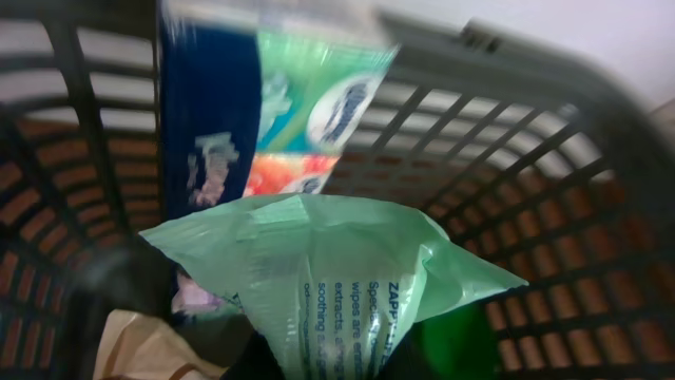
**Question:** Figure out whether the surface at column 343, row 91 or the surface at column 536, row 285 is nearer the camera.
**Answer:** the surface at column 343, row 91

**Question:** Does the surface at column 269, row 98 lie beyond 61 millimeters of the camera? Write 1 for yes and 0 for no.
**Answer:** 1

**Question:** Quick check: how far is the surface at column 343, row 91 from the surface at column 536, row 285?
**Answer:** 276 millimeters

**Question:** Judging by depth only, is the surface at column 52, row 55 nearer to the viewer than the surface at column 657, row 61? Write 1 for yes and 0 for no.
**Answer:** 1

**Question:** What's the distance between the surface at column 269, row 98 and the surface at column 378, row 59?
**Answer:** 39 millimeters

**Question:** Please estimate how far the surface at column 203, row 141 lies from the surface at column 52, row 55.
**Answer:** 84 millimeters

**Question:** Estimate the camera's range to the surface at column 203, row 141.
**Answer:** 128 millimeters

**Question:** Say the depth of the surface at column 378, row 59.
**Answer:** 116 millimeters

